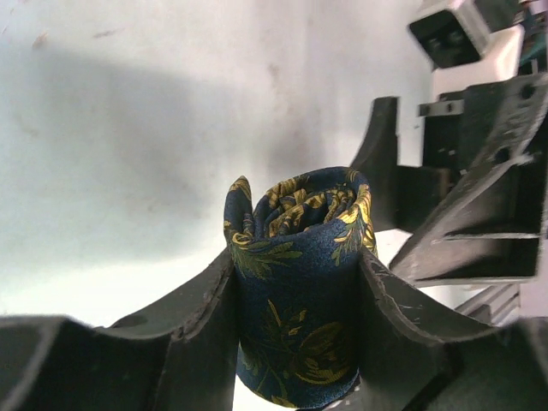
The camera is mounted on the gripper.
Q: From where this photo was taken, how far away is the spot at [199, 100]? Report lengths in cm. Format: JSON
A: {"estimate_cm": 24.4}
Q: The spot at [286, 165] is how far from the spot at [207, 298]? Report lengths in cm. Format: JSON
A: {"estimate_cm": 21.4}
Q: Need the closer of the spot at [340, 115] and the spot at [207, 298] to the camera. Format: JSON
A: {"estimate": "spot at [207, 298]"}
